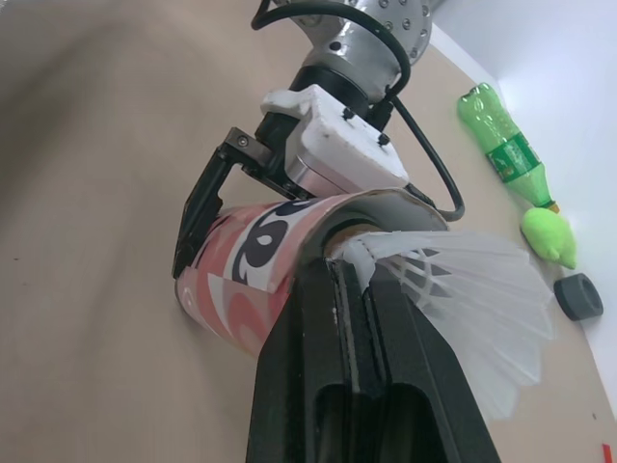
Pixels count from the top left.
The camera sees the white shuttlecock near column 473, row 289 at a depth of 11 cm.
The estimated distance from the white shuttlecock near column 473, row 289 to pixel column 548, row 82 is 85 cm.
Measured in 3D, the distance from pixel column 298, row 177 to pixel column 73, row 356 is 13 cm.
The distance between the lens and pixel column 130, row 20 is 29 cm.
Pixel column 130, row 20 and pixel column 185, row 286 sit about 22 cm from each other.
